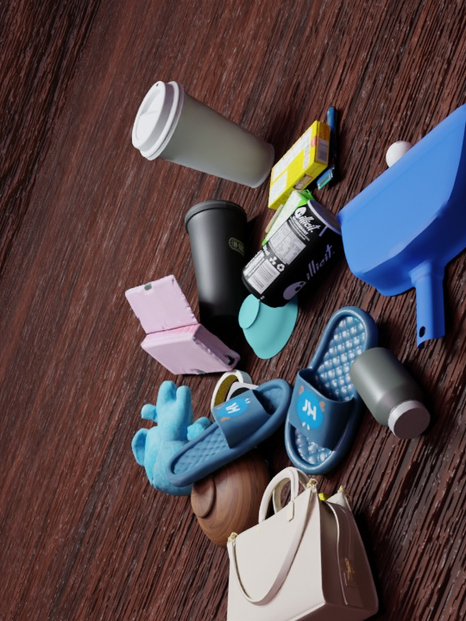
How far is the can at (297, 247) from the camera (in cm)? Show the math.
Edge pixels: (333, 214), (254, 296)
Physical size across the view ~ 15.9 cm
Size in pixels = sqrt((333 - 254)**2 + (296 - 214)**2) = 114 px
Focal length ~ 790 px
Depth = focal length * physical size / size in pixels = 790 * 15.9 / 114 = 110.2 cm
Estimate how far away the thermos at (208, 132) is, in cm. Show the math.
Edge pixels: (139, 105), (260, 185)
Physical size across the view ~ 24.3 cm
Size in pixels = sqrt((260 - 139)**2 + (185 - 105)**2) = 145 px
Depth = focal length * physical size / size in pixels = 790 * 24.3 / 145 = 132.4 cm
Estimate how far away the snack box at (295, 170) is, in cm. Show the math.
Edge pixels: (329, 134), (267, 201)
Physical size across the view ~ 14.1 cm
Size in pixels = sqrt((329 - 267)**2 + (201 - 134)**2) = 91 px
Depth = focal length * physical size / size in pixels = 790 * 14.1 / 91 = 122.4 cm
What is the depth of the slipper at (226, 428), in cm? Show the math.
Edge pixels: (166, 469), (290, 393)
Physical size across the view ~ 19.8 cm
Size in pixels = sqrt((290 - 166)**2 + (469 - 393)**2) = 145 px
Depth = focal length * physical size / size in pixels = 790 * 19.8 / 145 = 107.9 cm
